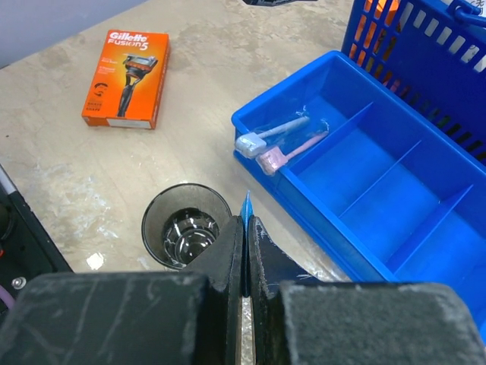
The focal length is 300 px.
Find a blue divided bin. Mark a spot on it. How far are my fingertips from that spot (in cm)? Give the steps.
Where the fingertips would meet: at (246, 223), depth ≈ 14.9 cm
Blue divided bin: at (387, 193), depth ≈ 42.0 cm
Forward = object depth − fingertip depth = 42.0 − 14.9 = 27.1 cm
Right of the fingertips ≈ 19.7 cm
Down from the fingertips ≈ -0.9 cm
Straight-line distance = √(forward² + right² + down²) = √(27.1² + 19.7² + (-0.9)²) = 33.5 cm
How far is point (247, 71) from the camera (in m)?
0.505
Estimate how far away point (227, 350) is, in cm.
6.7
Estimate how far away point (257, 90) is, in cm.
48.8
